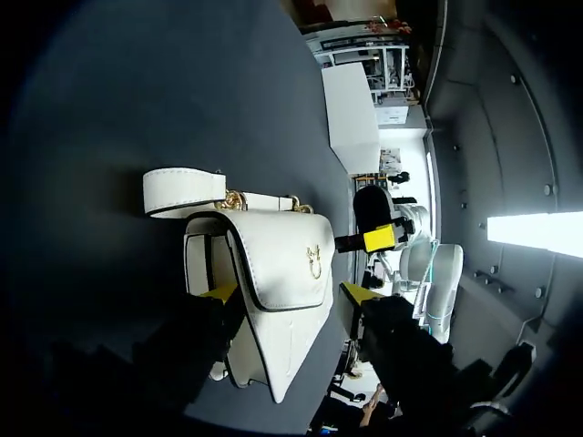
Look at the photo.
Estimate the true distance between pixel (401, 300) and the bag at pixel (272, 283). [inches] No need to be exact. 3in.
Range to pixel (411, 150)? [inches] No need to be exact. 182in.
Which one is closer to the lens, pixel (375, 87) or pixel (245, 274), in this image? Pixel (245, 274).
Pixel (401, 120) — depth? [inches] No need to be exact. 155in.
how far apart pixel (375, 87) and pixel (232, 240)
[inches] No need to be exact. 174in.
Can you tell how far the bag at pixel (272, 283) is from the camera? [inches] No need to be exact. 4in.
